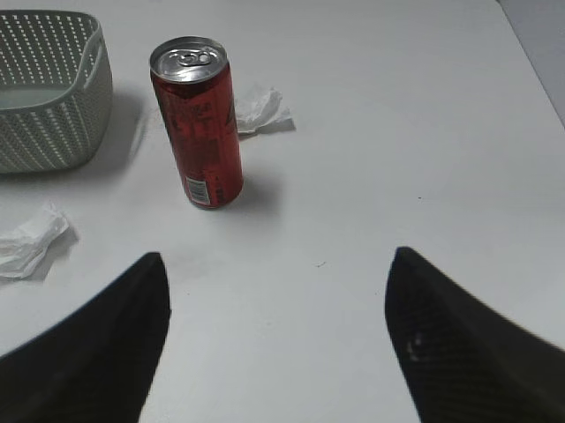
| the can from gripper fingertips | 8.6 inches |
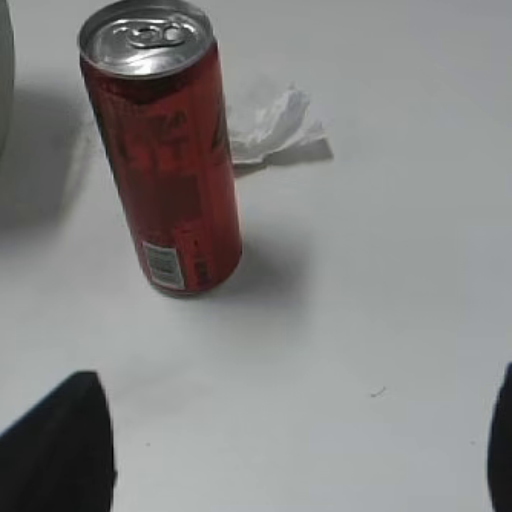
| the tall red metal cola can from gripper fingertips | 8.5 inches |
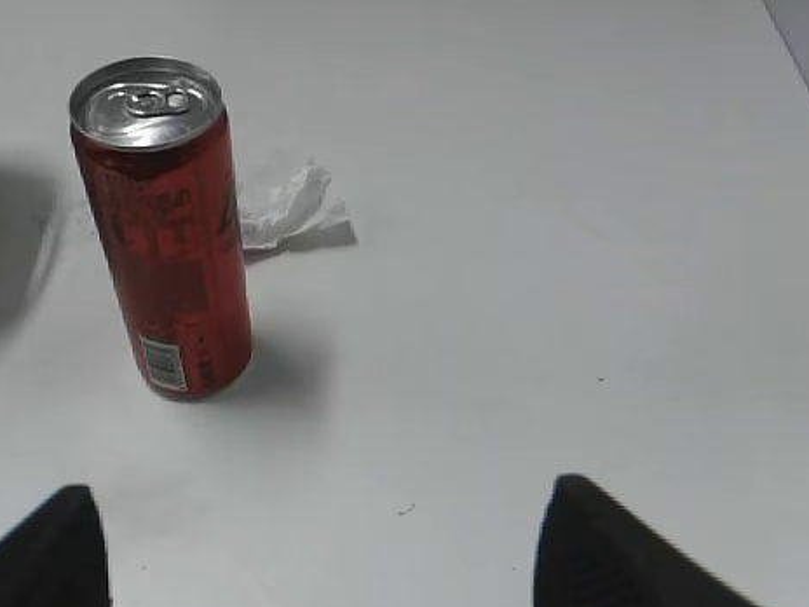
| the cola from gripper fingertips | 8.5 inches |
